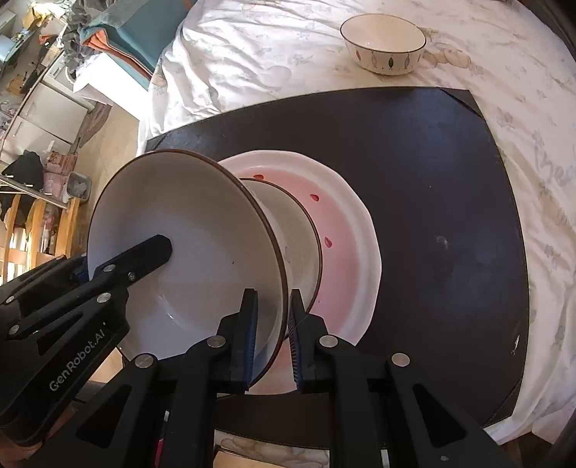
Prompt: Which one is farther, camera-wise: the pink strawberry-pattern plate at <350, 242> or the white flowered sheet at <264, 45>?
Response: It's the white flowered sheet.

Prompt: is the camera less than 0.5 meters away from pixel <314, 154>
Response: Yes.

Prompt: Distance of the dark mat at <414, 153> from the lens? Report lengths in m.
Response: Maybe 0.208 meters.

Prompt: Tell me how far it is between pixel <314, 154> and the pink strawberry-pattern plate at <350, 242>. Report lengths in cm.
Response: About 11.1 centimeters apart.

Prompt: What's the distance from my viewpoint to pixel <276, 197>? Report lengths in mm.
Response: It's about 174 millimeters away.

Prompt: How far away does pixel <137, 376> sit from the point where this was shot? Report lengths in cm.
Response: Roughly 5.1 centimeters.

